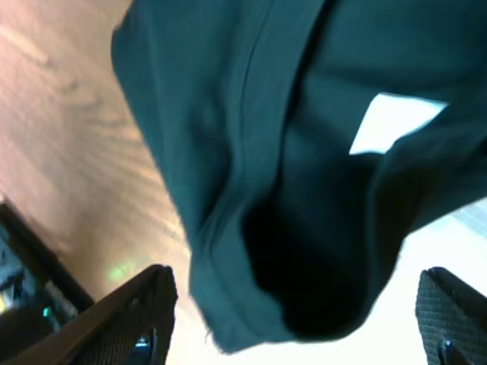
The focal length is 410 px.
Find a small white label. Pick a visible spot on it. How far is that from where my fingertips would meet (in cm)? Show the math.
Where the fingertips would meet: at (294, 288), depth ≈ 9.5 cm
Small white label: at (397, 114), depth ≈ 18.5 cm
Ahead = object depth - fingertip depth = 18.5 - 9.5 = 9.0 cm
Right of the fingertips ≈ 4.7 cm
Down from the fingertips ≈ -4.6 cm
Straight-line distance = sqrt(ahead^2 + right^2 + down^2) = sqrt(9.0^2 + 4.7^2 + (-4.6)^2) = 11.1 cm
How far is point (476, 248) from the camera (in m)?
0.190
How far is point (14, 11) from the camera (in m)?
0.356
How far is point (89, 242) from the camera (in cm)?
37.1
